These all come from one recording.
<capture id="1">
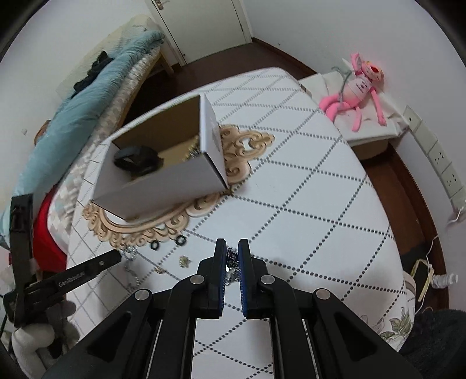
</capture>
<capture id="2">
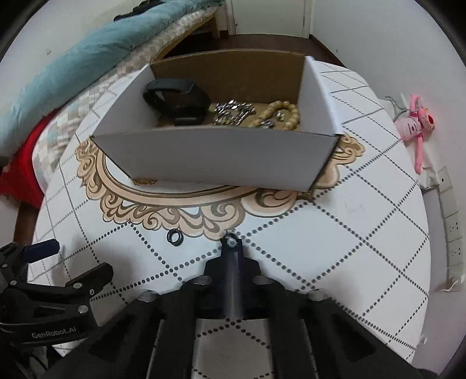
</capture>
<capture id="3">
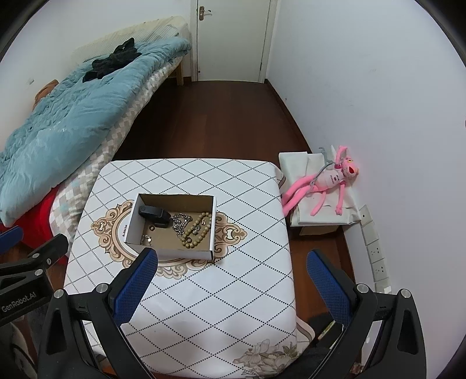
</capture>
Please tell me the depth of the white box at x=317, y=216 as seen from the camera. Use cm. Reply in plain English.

From where the picture was taken, the white box at x=317, y=216 is about 72.3 centimeters away.

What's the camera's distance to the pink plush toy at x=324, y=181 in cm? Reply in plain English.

The pink plush toy at x=324, y=181 appears at a camera distance of 77.5 centimeters.

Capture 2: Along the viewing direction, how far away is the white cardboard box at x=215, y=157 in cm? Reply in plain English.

The camera sees the white cardboard box at x=215, y=157 at a depth of 11.7 centimeters.

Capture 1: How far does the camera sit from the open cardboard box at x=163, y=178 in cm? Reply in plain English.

The distance from the camera to the open cardboard box at x=163, y=178 comes out to 17.7 centimeters.

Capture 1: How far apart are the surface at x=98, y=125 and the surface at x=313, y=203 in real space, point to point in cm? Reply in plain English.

In the real scene, the surface at x=98, y=125 and the surface at x=313, y=203 are separated by 73.2 centimeters, point to point.

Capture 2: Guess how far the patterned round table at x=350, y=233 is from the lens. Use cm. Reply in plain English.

The z-distance from the camera to the patterned round table at x=350, y=233 is 12.5 centimeters.

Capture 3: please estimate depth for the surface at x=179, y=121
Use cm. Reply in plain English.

Seen from the camera, the surface at x=179, y=121 lies at a depth of 136.9 centimeters.

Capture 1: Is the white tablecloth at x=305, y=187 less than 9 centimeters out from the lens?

no

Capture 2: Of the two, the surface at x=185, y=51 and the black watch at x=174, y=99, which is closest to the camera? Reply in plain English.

Depth-wise, of the surface at x=185, y=51 and the black watch at x=174, y=99, the nearer is the black watch at x=174, y=99.

